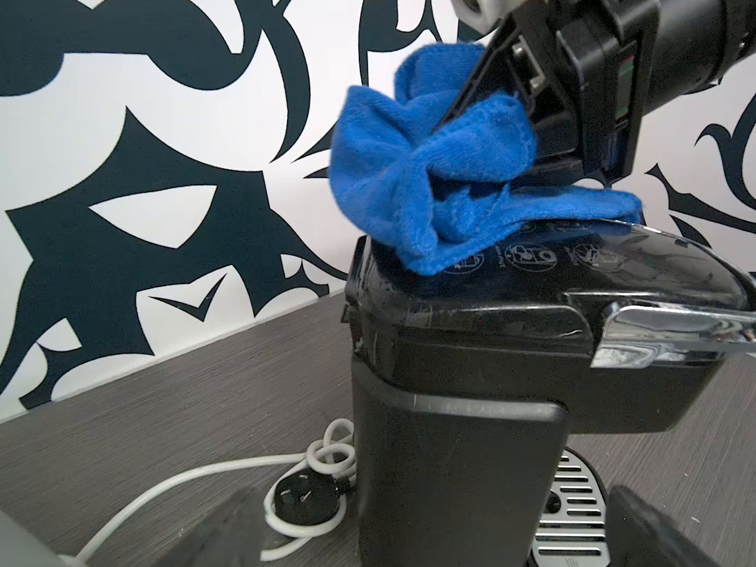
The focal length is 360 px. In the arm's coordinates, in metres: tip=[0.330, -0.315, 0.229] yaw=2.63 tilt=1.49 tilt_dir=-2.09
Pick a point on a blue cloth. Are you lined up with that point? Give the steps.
Blue cloth: at (421, 187)
Spot straight below the gripper: below the picture
Error right in the picture ~ -0.005 m
Error up in the picture ~ 0.078 m
Picture right, in the arm's axes = (cos(yaw), sin(yaw)) = (cos(2.63), sin(2.63)) = (-0.872, 0.490)
Picture up, in the arm's axes = (-sin(yaw), cos(yaw)) = (-0.490, -0.872)
Move = error right * picture right + error up * picture up = -0.005 * (-0.872, 0.490) + 0.078 * (-0.490, -0.872) = (-0.034, -0.070) m
New position = tip + move = (0.330, -0.315) + (-0.034, -0.070) = (0.296, -0.385) m
Length of the move = sqrt((-0.034)**2 + (-0.070)**2) = 0.078 m
Lined up (within 0.02 m)? 0.078 >= 0.02, so no
